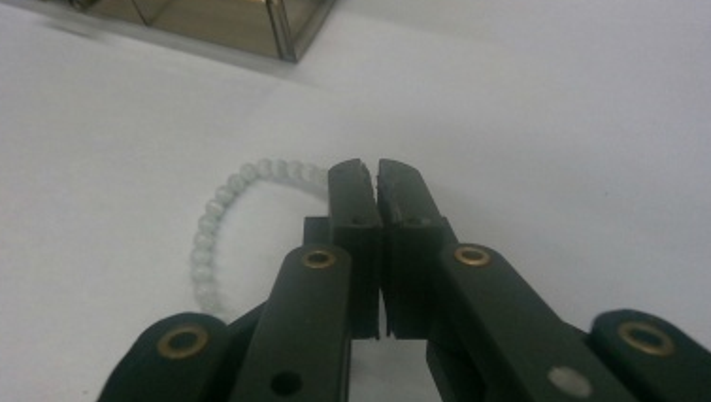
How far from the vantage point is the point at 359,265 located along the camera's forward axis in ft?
0.274

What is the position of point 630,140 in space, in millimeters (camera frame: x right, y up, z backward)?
(97, 21, -147)

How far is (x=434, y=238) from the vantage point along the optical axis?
0.267 ft

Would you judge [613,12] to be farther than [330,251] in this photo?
Yes

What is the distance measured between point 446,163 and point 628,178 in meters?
0.060

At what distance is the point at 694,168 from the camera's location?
0.140 metres

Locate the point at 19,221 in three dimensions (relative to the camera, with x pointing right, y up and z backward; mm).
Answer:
(-116, -7, -136)

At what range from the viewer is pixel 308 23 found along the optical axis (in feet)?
0.561

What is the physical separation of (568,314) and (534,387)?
0.079 meters

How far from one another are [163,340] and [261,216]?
0.080 m

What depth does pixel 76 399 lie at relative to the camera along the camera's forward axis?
10.7 centimetres

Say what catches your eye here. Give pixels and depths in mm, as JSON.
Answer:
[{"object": "brass rivets", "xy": [474, 253], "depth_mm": 77}]

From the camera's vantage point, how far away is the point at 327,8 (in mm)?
185

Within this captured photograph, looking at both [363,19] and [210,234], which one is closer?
[210,234]

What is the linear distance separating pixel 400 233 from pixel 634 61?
0.482ft

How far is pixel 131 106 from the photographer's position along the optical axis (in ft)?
0.535

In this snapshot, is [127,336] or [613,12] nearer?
[127,336]

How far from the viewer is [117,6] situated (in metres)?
0.182
